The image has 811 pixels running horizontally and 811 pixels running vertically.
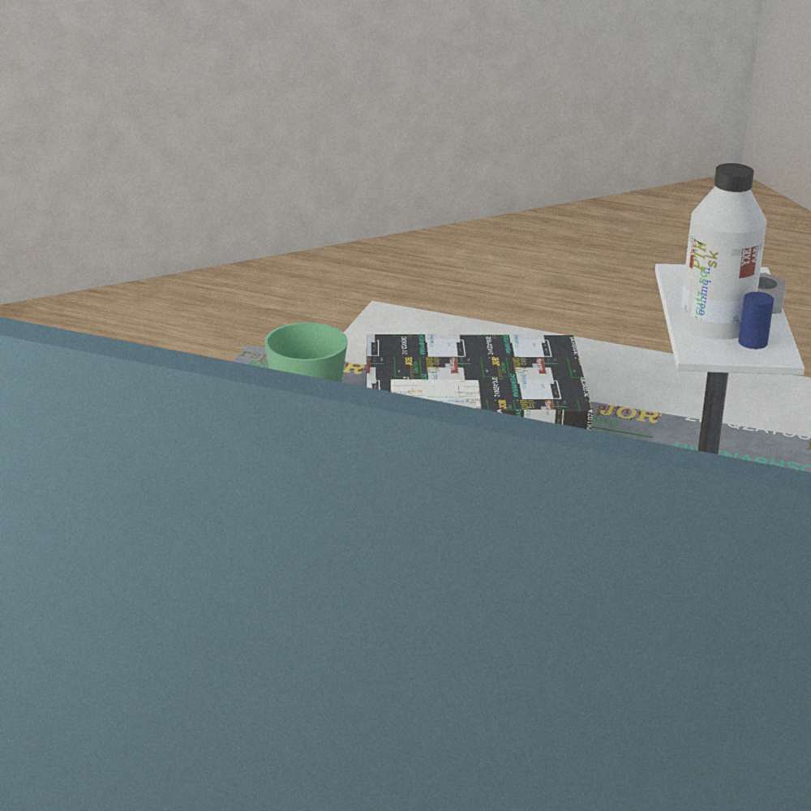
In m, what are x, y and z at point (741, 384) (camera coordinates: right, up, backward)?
(0.361, 0.022, -1.757)

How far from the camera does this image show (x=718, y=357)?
4.308ft

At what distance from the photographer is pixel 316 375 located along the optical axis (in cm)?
160.1

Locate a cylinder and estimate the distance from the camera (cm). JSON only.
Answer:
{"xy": [756, 320], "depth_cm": 131.3}

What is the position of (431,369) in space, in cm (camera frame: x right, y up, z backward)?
(2.6, 3.6, -165.1)

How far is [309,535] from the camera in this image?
2.996 ft

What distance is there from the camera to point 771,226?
4428 mm

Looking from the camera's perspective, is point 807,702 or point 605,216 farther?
point 605,216

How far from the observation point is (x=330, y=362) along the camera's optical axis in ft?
5.25

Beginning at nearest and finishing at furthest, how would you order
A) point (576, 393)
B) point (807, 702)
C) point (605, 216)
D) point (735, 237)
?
1. point (807, 702)
2. point (735, 237)
3. point (576, 393)
4. point (605, 216)

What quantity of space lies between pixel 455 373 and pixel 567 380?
11.2 centimetres

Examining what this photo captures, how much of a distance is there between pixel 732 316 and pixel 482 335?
0.43 meters

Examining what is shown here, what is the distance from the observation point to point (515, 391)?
161.5cm

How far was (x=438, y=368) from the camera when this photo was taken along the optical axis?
1.65 metres

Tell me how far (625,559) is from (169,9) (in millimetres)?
3167

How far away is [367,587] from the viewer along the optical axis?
91.6 centimetres

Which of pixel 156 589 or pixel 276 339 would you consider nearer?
pixel 156 589

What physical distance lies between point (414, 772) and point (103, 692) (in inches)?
8.18
